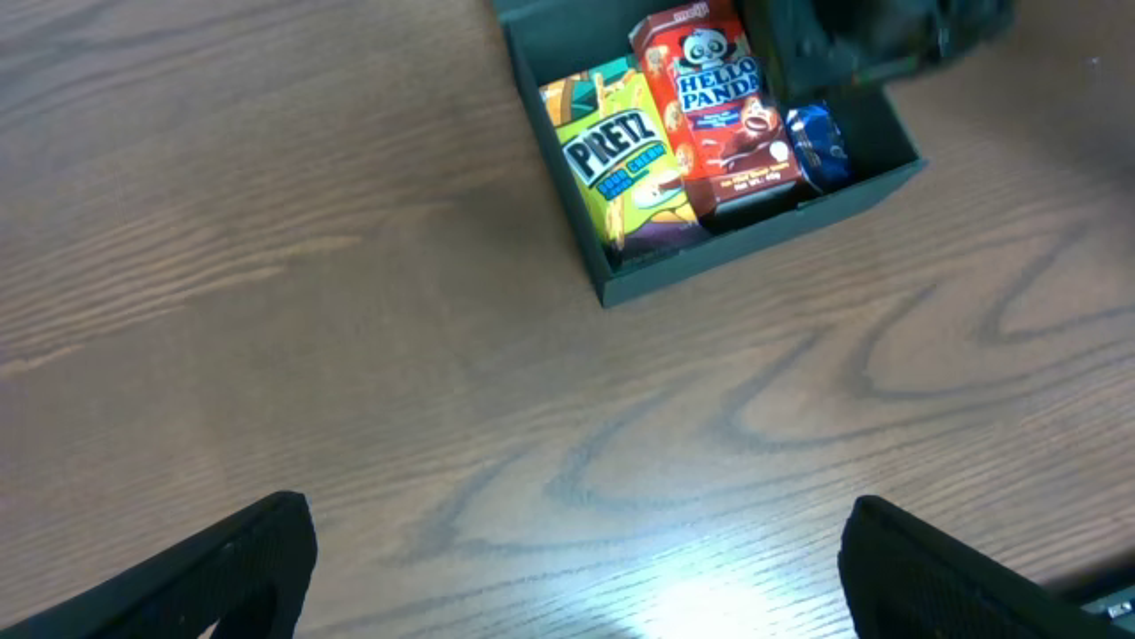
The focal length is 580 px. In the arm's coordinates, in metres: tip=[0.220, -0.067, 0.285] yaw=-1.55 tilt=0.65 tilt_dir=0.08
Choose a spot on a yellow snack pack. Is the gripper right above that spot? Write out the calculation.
Yellow snack pack: at (600, 107)
Spot straight below the gripper: (588, 457)
Error right in the picture ≈ 0.007 m
Error up in the picture ≈ 0.234 m
Picture right, in the arm's axes = (cos(yaw), sin(yaw)) = (cos(-1.55), sin(-1.55)) = (0.021, -1.000)
Picture up, in the arm's axes = (-sin(yaw), cos(yaw)) = (1.000, 0.021)
Move = error right · picture right + error up · picture up = 0.007 · (0.021, -1.000) + 0.234 · (1.000, 0.021) = (0.234, -0.002) m
Target = tip + move = (0.220, -0.067) + (0.234, -0.002) = (0.454, -0.069) m
Distance to move = √(0.234² + (-0.002)²) = 0.234 m
Lined up (within 0.02 m)? 0.234 ≥ 0.02, so no
